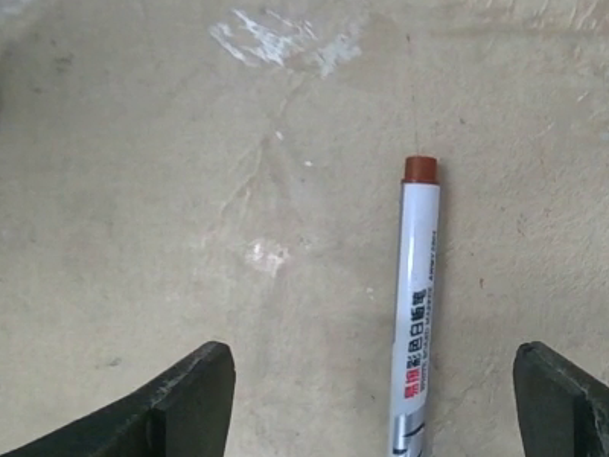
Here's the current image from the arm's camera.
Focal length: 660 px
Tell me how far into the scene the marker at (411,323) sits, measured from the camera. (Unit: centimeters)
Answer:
17.8 cm
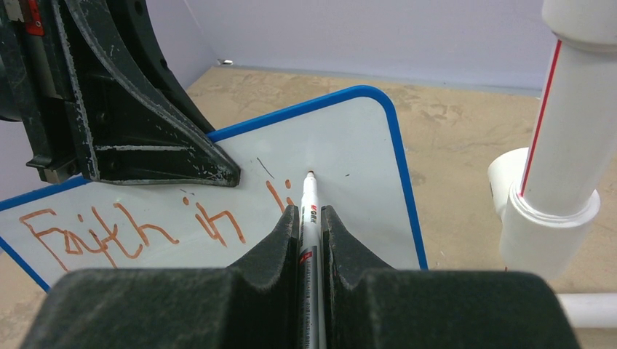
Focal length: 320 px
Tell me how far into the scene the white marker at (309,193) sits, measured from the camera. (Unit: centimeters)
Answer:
17.3 cm
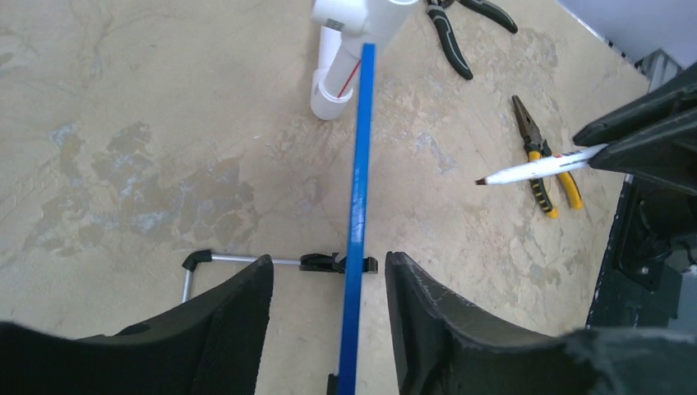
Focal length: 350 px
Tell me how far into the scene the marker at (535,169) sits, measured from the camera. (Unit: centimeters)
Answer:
18.2 cm
